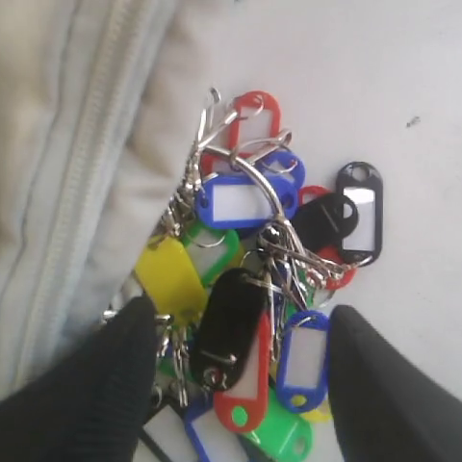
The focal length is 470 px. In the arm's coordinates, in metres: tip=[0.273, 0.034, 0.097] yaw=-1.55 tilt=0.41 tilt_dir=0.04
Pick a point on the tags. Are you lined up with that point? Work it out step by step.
Tags: at (234, 204)
Spot straight below the gripper: (241, 301)
Error right in the picture ≈ -0.004 m
Error up in the picture ≈ 0.039 m
Picture right, in the arm's axes = (cos(yaw), sin(yaw)) = (cos(-1.55), sin(-1.55)) = (0.021, -1.000)
Picture up, in the arm's axes = (-sin(yaw), cos(yaw)) = (1.000, 0.021)
Move = error right × picture right + error up × picture up = -0.004 × (0.021, -1.000) + 0.039 × (1.000, 0.021) = (0.039, 0.005) m
Goal = tip + move = (0.273, 0.034) + (0.039, 0.005) = (0.312, 0.039) m
Distance to move = √(0.039² + 0.005²) = 0.039 m
Lined up (within 0.02 m)? 0.039 ≥ 0.02, so no
